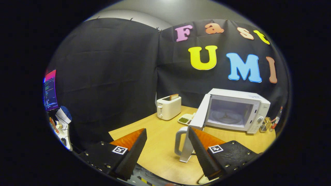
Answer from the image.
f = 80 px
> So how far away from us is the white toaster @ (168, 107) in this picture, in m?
0.561 m
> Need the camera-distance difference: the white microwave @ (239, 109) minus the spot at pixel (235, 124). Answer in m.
0.088 m
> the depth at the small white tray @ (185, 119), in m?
0.585 m
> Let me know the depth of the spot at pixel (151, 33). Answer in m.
0.811 m
